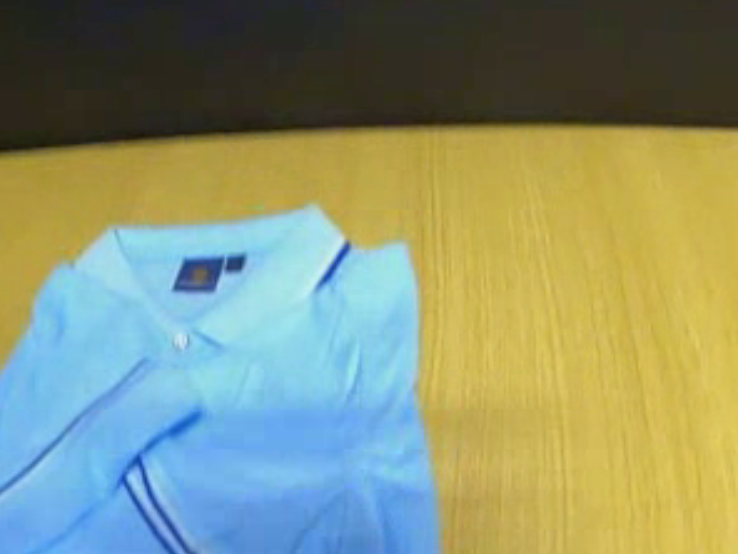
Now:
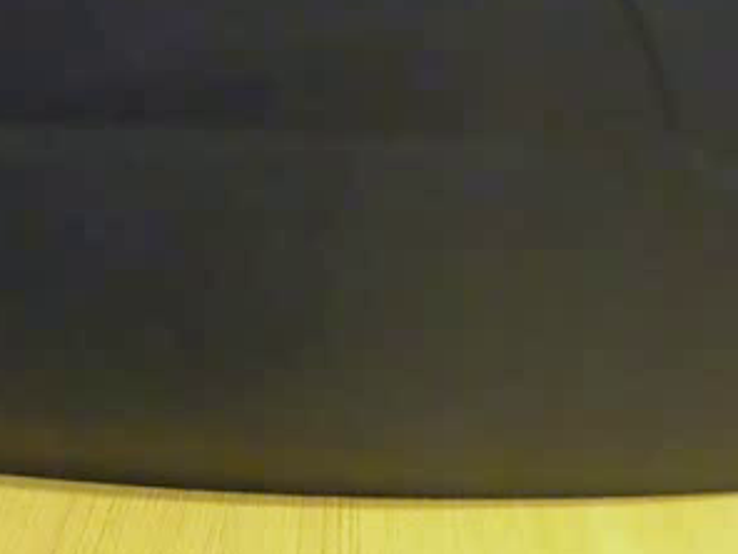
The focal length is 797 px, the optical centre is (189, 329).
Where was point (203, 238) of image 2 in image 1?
out of view
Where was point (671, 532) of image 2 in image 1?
[671, 149]
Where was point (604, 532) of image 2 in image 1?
[620, 147]
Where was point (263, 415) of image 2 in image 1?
[366, 63]
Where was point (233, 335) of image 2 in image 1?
[338, 6]
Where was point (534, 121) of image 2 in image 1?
out of view
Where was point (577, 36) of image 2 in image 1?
out of view
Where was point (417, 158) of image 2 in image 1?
out of view
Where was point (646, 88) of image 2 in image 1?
out of view
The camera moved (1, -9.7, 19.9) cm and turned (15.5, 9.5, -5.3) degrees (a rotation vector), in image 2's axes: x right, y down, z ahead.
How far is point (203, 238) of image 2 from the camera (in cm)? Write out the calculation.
Same point in image 1: out of view, so can't triangulate
Depth ≈ 29.2 cm
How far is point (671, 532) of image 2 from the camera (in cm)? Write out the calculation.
Same point in image 1: (671, 149)
Lens distortion: too large to triangulate
Depth ≈ 35.3 cm
